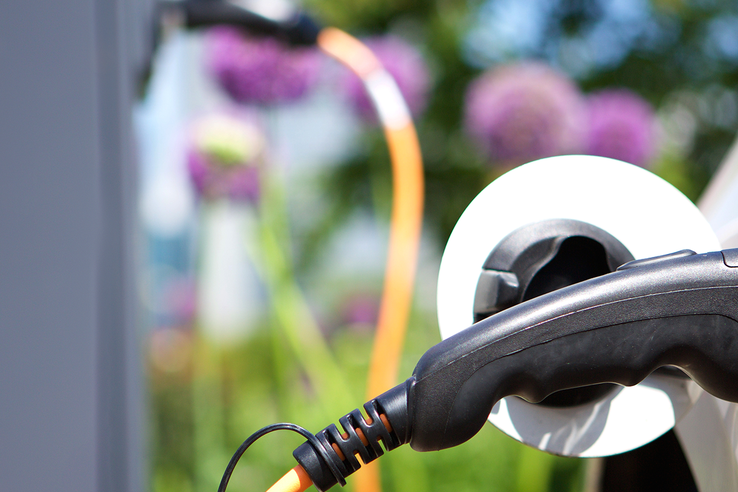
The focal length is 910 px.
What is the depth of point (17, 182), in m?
0.459
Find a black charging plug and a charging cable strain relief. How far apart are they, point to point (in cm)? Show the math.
Black charging plug: at (616, 343), depth ≈ 34.7 cm
Charging cable strain relief: at (357, 438), depth ≈ 37.0 cm
Offset across the image ≈ 10.7 cm
Depth offset = 37.0 − 34.7 = 2.3 cm
Total distance = √(offset across the image² + depth offset²) = √(10.7² + 2.3²) = 10.9 cm
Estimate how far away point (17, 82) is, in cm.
46.0
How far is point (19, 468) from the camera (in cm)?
45.5
